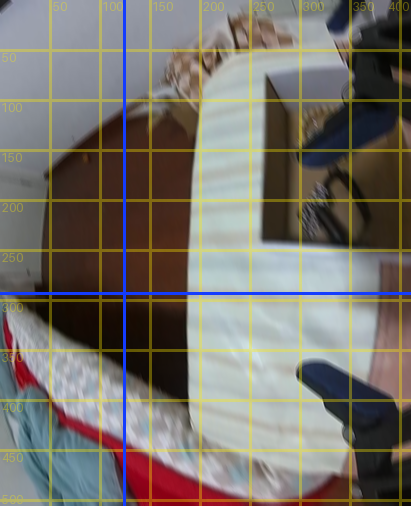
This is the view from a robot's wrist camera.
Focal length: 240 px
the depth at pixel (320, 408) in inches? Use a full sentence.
In this image, the depth of pixel (320, 408) is roughly 8 inches.
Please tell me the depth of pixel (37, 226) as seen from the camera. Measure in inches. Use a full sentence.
From the look of it, pixel (37, 226) is 69 inches from the camera.
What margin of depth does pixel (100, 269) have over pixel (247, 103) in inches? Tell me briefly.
Relative to pixel (247, 103), pixel (100, 269) is further back by 36 inches.
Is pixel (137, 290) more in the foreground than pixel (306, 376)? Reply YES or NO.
NO
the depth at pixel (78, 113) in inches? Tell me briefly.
Pixel (78, 113) lies at roughly 41 inches from the camera.
